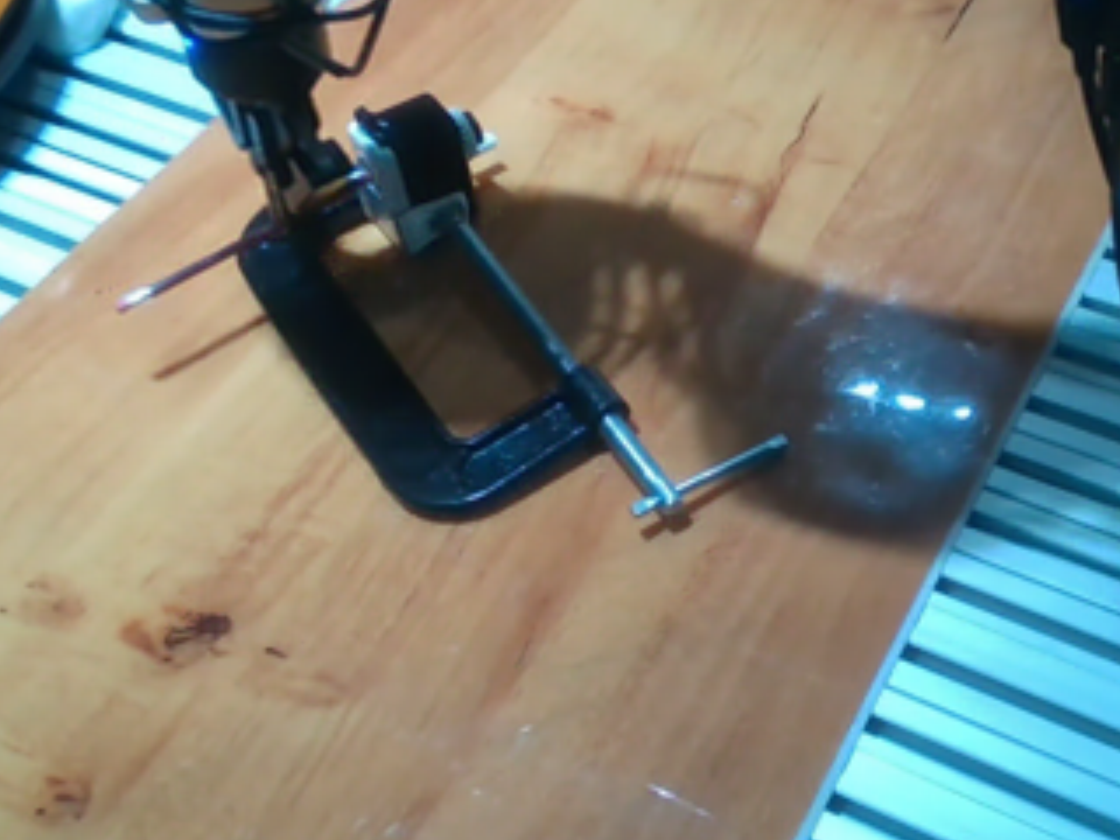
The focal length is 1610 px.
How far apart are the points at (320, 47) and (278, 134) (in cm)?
5.9
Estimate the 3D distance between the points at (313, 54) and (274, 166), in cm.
8.4
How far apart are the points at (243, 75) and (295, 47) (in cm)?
3.1
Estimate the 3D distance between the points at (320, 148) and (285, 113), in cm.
2.6
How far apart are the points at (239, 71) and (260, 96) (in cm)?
1.9
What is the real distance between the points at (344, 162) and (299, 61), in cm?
6.2
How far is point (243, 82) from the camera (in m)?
0.85
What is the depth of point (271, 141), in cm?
90.2
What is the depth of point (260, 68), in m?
0.84
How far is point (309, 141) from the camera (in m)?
0.88
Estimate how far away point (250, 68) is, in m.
0.84
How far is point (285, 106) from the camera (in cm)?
86.9
